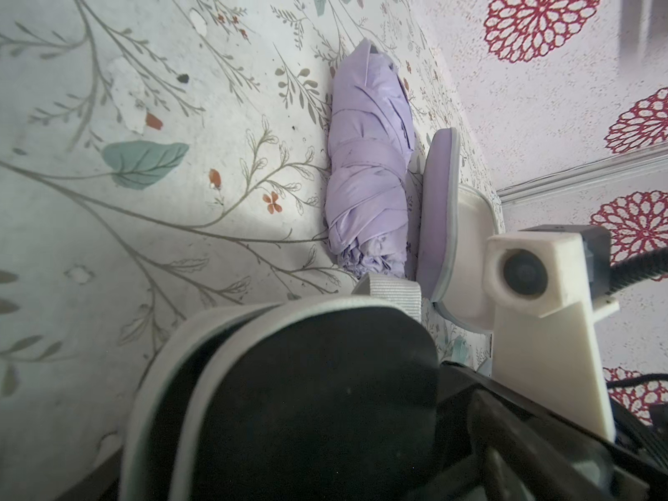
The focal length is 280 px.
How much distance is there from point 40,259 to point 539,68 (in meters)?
0.730

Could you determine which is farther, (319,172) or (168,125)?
(319,172)

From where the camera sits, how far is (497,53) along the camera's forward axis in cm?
50.7

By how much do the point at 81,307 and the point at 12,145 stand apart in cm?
4.6

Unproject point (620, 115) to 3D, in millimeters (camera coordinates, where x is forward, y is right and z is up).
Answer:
(590, 624, 274)

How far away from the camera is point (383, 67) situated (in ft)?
0.601

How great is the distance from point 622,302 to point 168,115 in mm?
876

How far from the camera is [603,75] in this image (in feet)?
1.716

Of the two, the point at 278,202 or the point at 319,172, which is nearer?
the point at 278,202

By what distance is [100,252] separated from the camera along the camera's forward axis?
91 mm

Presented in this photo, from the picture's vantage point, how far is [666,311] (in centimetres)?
55.9

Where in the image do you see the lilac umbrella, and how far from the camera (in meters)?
(367,182), 0.162 meters

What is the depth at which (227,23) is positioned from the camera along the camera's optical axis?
144mm

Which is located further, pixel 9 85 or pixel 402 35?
pixel 402 35

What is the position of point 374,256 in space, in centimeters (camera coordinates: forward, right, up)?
(16.2, 2.3, -0.3)

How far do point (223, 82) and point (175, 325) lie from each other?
107mm

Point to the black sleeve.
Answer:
[306,390]

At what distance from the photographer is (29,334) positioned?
0.250ft

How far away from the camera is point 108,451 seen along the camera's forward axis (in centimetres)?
8.4
